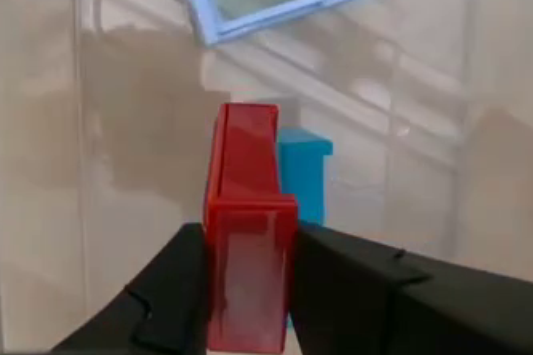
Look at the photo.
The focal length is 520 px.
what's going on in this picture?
a gripper with black fingers is holding a glossy red block-like object above a shiny beige surface, with a blue object behind it and part of a light blue framed item at the top.

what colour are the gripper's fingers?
black

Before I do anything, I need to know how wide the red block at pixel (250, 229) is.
0.7 in

